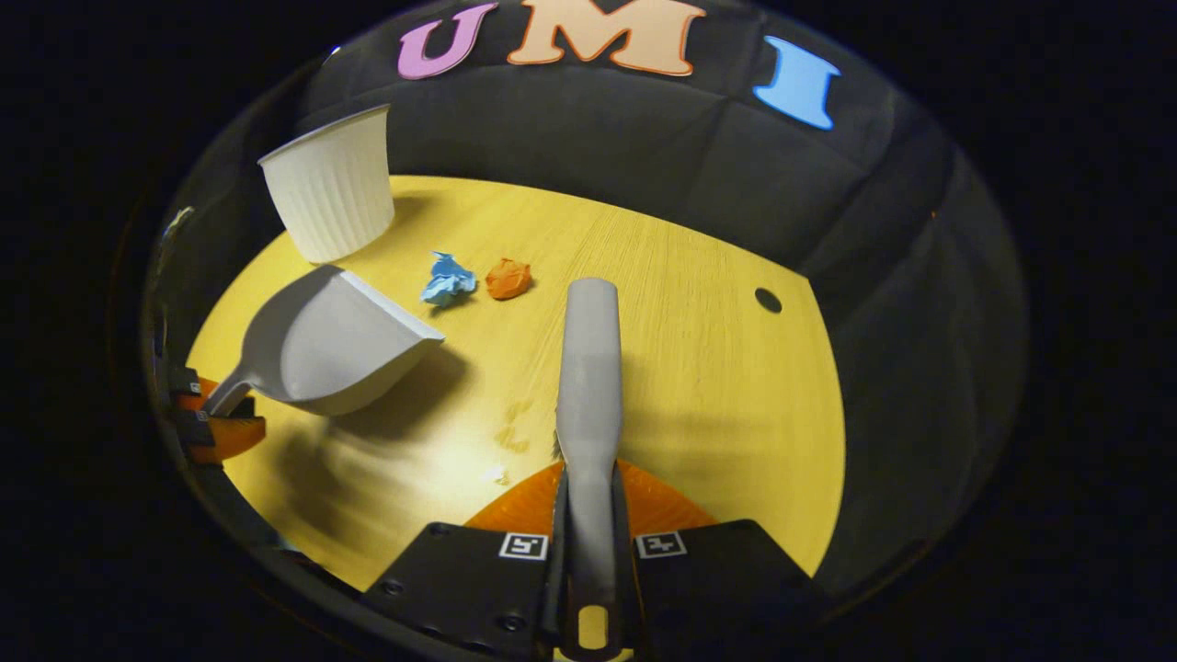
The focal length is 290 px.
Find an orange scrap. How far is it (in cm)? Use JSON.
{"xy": [508, 278], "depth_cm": 35.8}
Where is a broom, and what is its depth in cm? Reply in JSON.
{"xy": [588, 368], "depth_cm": 13.9}
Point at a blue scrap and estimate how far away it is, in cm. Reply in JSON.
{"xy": [447, 280], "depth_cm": 33.1}
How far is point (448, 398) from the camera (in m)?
0.265
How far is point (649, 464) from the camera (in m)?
0.258
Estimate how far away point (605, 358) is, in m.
0.143
